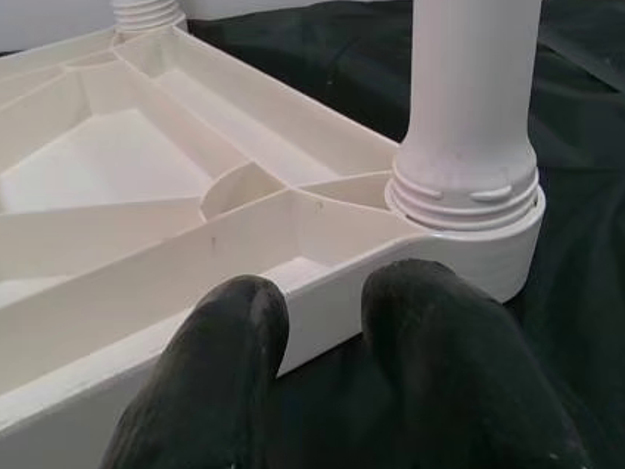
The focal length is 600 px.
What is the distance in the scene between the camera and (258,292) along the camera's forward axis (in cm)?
8.8

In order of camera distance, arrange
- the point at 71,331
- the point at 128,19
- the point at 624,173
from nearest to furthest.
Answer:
1. the point at 71,331
2. the point at 624,173
3. the point at 128,19

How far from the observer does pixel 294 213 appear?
0.730 ft

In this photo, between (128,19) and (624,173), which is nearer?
(624,173)

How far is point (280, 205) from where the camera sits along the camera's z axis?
0.219 m

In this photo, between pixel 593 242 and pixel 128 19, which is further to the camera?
pixel 128 19

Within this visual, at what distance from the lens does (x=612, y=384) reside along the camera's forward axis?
19.4 centimetres

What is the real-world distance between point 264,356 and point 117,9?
0.399 m

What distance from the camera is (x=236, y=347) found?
7.1 cm

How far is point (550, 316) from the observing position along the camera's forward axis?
0.727ft

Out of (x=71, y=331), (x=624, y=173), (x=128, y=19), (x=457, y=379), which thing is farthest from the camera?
(x=128, y=19)

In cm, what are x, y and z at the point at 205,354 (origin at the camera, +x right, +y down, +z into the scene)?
(-1.2, 1.4, 6.9)

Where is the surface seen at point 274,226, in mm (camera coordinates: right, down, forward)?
(-14, -3, 221)

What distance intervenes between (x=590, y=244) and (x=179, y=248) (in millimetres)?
164

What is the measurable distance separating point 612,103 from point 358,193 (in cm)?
21.2

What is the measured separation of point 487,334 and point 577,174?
0.815ft

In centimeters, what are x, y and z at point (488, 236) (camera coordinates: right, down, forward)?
(5.5, 0.1, 19.2)

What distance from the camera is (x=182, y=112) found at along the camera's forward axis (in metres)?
0.319

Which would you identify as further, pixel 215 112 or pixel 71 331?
pixel 215 112

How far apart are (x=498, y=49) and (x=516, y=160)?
0.121 ft

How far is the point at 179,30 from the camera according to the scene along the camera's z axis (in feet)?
1.349

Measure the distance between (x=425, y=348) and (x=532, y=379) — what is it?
0.045 feet

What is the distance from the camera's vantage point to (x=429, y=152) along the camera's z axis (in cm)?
19.1
